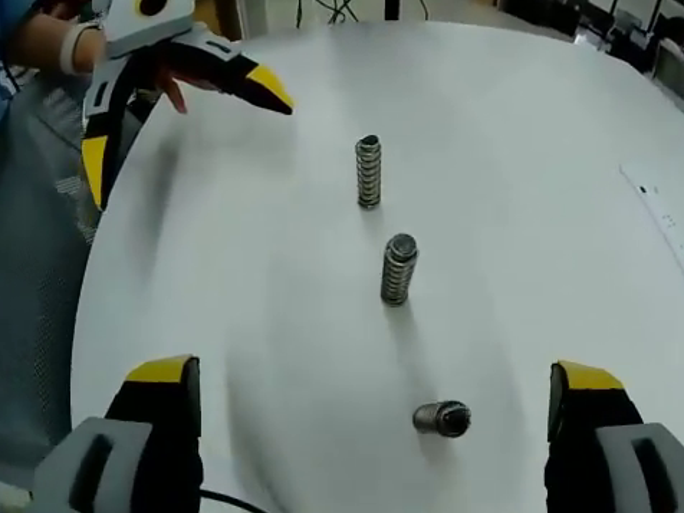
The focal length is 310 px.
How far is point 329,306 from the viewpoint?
181 millimetres

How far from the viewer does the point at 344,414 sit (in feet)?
0.486

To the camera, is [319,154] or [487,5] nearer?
[319,154]

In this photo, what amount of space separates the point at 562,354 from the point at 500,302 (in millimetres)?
57

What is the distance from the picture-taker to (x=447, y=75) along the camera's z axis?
320mm

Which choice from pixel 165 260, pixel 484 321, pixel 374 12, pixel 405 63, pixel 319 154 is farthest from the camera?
pixel 374 12

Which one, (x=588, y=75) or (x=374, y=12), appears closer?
(x=588, y=75)

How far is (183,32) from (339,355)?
0.890 feet

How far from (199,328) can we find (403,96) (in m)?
0.293

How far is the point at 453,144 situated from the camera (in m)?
0.249

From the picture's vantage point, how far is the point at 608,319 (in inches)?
6.06

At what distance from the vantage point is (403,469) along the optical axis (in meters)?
0.130

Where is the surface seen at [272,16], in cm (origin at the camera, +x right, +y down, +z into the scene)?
(-77.7, -239.6, 232.7)

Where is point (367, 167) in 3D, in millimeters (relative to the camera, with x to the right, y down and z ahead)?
(15, -56, 184)

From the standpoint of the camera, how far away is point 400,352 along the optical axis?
6.45 inches

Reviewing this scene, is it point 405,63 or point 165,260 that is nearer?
point 165,260

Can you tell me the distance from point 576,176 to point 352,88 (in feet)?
0.852

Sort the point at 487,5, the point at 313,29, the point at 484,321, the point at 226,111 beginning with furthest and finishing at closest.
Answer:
the point at 487,5, the point at 313,29, the point at 226,111, the point at 484,321

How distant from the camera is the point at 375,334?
6.72 inches

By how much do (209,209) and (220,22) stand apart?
2110 mm

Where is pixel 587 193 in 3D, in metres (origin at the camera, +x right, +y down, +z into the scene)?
(0.227, -0.055, 0.212)

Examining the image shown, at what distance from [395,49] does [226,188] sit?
0.330 metres

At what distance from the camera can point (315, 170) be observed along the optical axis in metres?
0.240
